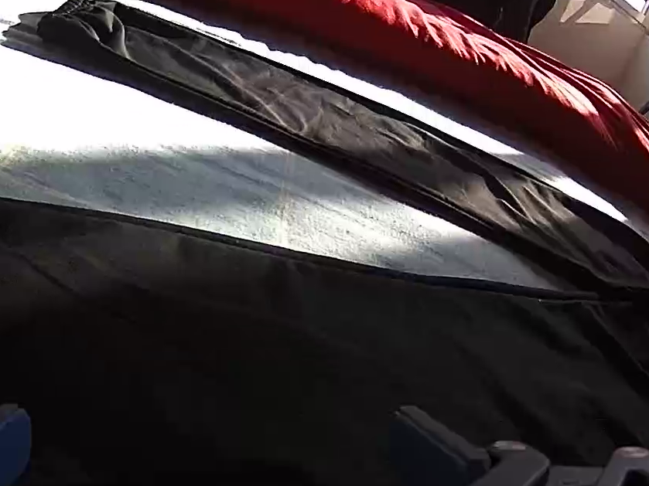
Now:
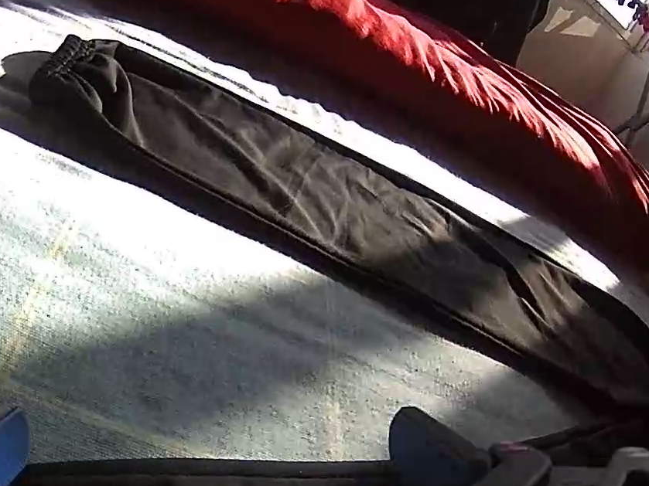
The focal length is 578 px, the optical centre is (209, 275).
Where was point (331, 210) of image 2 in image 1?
[302, 117]
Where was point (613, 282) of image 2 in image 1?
[617, 217]
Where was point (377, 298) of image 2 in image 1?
[339, 171]
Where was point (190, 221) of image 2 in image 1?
[167, 107]
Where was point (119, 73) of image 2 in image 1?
[115, 20]
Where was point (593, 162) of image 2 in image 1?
[590, 110]
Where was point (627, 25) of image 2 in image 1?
[641, 8]
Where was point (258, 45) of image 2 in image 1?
[256, 20]
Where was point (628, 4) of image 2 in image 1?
out of view
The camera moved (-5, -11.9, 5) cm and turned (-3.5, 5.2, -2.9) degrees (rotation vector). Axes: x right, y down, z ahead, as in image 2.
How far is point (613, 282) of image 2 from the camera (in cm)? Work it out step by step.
Match in image 1: (617, 217)
Lens distortion: too large to triangulate
Depth ≈ 74.1 cm
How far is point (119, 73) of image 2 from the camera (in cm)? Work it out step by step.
Match in image 1: (115, 20)
Lens distortion: too large to triangulate
Depth ≈ 43.5 cm
